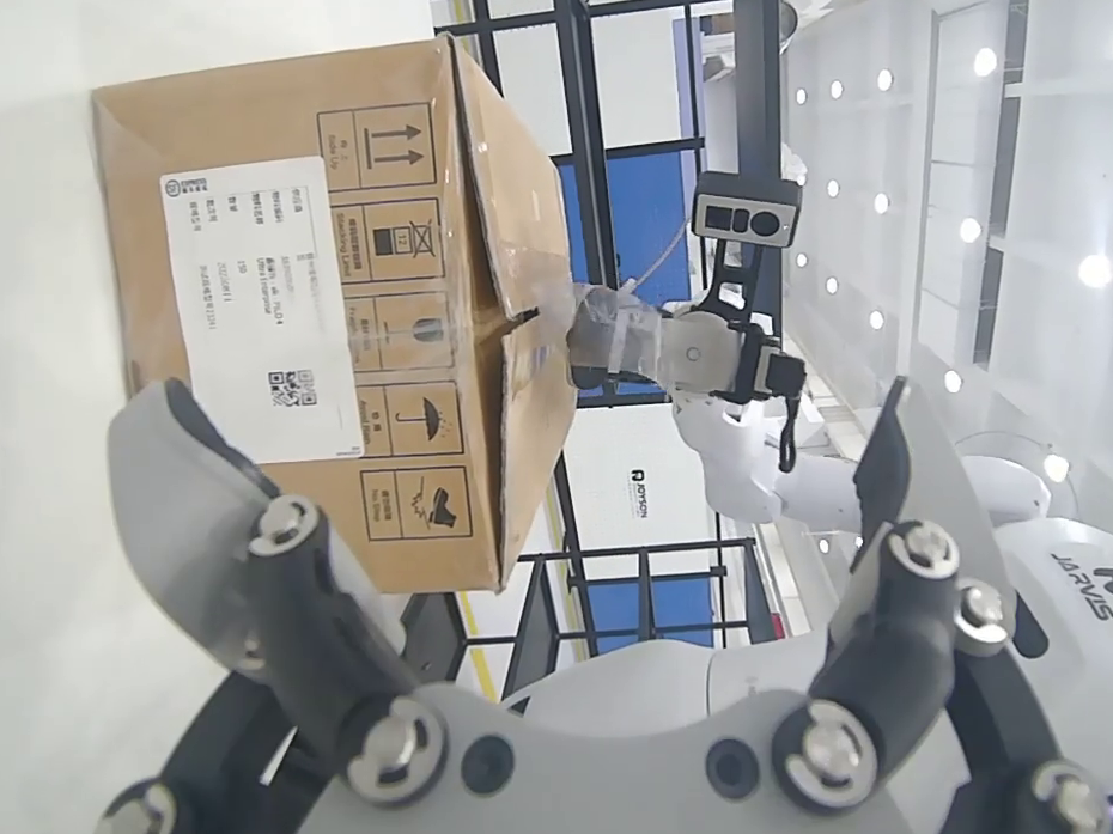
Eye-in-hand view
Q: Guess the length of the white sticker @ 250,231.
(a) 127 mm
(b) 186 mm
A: (a)
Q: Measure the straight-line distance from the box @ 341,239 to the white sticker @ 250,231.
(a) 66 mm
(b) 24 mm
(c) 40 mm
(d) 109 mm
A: (c)
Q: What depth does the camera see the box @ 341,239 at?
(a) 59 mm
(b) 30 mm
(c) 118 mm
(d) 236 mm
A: (d)
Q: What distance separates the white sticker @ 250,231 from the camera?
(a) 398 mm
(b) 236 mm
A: (b)
